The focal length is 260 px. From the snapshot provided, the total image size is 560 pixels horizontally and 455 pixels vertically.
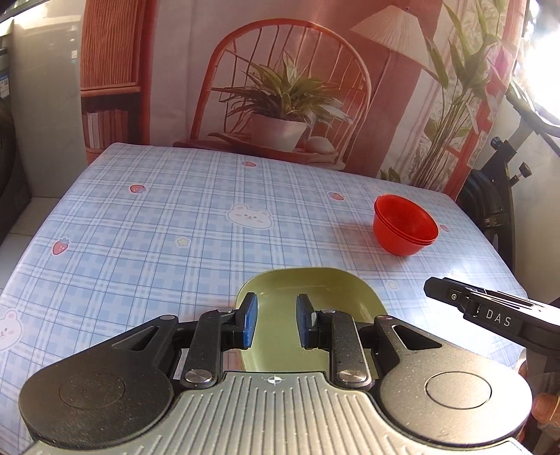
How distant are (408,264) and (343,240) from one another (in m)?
0.118

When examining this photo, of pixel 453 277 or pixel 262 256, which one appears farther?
pixel 453 277

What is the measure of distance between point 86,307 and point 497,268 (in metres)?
0.751

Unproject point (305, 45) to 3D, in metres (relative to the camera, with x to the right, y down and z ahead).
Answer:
(0.068, -0.426, 0.469)

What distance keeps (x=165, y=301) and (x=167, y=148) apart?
0.383 metres

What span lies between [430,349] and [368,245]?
1.139ft

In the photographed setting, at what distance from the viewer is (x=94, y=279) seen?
0.244 m

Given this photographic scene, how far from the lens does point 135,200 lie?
1.172 ft

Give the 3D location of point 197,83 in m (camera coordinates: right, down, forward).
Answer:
(-0.176, -0.349, 0.508)

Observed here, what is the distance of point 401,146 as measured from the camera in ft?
2.234

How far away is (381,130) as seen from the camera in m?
0.643

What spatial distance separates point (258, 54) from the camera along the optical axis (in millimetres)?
476

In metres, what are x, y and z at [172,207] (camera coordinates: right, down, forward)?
(-0.151, -0.043, 0.365)

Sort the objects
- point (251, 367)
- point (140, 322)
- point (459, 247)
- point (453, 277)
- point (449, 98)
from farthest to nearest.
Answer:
point (449, 98)
point (459, 247)
point (453, 277)
point (140, 322)
point (251, 367)

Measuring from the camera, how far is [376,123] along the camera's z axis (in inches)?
24.64

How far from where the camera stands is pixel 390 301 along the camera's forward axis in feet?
1.047

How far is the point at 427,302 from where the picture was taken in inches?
12.91

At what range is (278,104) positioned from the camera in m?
0.568

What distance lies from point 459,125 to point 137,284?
2.991ft

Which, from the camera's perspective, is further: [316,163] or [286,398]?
[316,163]

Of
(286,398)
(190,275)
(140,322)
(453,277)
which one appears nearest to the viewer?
(286,398)

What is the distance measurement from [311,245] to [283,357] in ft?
0.599

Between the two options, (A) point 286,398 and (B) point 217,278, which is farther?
(B) point 217,278
